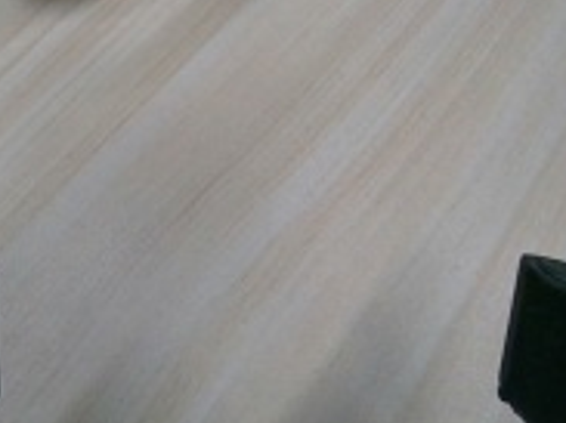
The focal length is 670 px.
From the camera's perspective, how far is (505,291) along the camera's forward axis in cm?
14.7

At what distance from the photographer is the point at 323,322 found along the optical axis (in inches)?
5.42

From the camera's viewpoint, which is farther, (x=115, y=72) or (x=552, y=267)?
(x=115, y=72)

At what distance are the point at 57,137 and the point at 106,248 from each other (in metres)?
0.031

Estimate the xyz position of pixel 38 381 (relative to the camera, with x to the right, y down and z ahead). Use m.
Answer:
(-0.047, 0.033, 0.122)

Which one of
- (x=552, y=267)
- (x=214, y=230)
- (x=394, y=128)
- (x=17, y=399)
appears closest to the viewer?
(x=552, y=267)

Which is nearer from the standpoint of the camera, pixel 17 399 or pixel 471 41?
pixel 17 399

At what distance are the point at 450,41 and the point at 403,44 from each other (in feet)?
0.040

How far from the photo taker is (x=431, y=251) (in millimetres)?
149

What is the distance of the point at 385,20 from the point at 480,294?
0.076m

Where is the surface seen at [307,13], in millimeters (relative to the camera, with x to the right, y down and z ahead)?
(6, -51, 178)

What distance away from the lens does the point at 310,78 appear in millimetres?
168

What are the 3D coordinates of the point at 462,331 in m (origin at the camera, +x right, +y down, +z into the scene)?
(0.036, 0.025, 0.141)

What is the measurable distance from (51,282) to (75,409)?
2.7 cm

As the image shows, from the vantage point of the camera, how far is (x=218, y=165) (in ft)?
0.498

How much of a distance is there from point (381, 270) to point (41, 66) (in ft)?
0.303

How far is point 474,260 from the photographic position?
0.150m

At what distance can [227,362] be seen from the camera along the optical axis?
0.130 metres

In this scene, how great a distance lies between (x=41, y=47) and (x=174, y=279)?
0.069 m

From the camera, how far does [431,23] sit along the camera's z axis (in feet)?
0.598

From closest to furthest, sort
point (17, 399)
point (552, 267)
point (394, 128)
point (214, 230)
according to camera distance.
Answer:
point (552, 267), point (17, 399), point (214, 230), point (394, 128)

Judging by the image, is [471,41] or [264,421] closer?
[264,421]

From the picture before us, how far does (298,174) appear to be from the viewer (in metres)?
0.154
